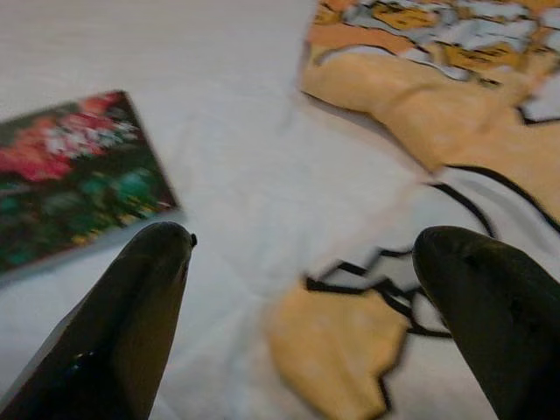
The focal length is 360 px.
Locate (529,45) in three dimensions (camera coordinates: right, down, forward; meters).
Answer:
(0.344, -0.222, 0.485)

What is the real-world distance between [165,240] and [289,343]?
0.150 meters

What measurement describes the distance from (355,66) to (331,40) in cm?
17.3

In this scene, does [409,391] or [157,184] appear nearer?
[409,391]

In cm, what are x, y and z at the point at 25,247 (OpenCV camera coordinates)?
(-18.2, 2.8, 25.8)

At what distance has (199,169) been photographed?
1.058 ft

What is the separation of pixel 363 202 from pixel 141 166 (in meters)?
0.192

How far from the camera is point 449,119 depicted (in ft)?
0.968

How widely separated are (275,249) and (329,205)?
6.0 centimetres

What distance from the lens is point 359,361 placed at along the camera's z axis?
205 millimetres

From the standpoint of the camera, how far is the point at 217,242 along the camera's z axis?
0.268 metres

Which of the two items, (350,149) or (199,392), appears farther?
(350,149)

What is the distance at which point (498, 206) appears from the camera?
23.5 cm

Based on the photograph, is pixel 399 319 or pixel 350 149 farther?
pixel 350 149

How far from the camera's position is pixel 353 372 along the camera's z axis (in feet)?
0.668

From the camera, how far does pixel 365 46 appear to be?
1.584 feet

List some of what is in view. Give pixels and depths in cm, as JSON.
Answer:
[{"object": "book", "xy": [74, 174], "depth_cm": 30.7}, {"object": "blanket", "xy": [420, 114], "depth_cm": 30.6}]

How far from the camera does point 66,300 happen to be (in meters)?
0.245
